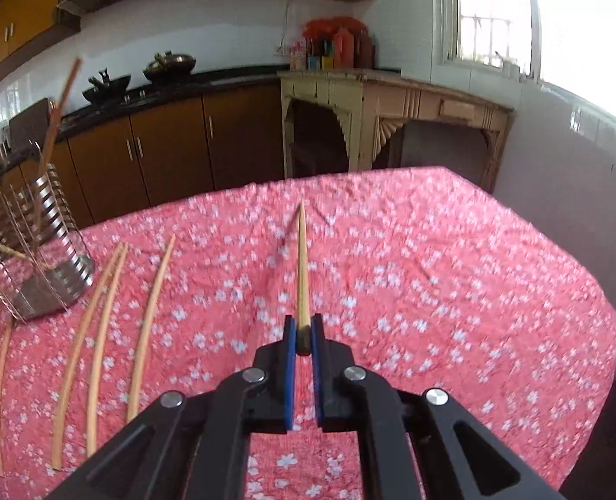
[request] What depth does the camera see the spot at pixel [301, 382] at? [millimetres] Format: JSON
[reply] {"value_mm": 160}
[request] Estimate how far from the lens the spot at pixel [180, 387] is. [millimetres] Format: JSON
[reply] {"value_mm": 148}
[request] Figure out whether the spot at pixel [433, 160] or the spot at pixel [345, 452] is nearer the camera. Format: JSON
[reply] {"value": "spot at pixel [345, 452]"}
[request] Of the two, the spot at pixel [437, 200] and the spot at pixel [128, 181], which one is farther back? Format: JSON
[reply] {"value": "spot at pixel [128, 181]"}
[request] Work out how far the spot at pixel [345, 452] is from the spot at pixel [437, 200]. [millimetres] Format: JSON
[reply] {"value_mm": 377}
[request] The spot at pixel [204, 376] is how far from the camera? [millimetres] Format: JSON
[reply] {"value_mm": 158}
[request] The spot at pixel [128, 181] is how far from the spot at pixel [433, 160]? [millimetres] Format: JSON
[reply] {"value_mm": 1695}
